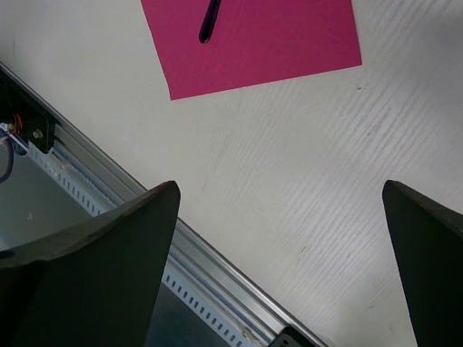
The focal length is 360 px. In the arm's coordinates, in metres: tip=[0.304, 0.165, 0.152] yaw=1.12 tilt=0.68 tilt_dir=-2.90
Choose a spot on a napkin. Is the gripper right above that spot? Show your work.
Napkin: pixel (264, 8)
Spot straight below the gripper: (369, 110)
Offset right in the picture ≈ -0.089 m
Offset up in the picture ≈ 0.073 m
Picture right, in the arm's axes = (cos(yaw), sin(yaw)) = (cos(1.12), sin(1.12)) = (0.436, 0.900)
Picture up, in the arm's axes = (-sin(yaw), cos(yaw)) = (-0.900, 0.436)
Move = offset right × picture right + offset up × picture up = -0.089 × (0.436, 0.900) + 0.073 × (-0.900, 0.436) = (-0.105, -0.048) m
Target = tip + move = (0.304, 0.165) + (-0.105, -0.048) = (0.199, 0.117) m
Distance to move = √((-0.105)² + (-0.048)²) = 0.115 m
Lined up (within 0.02 m)? 0.115 ≥ 0.02, so no
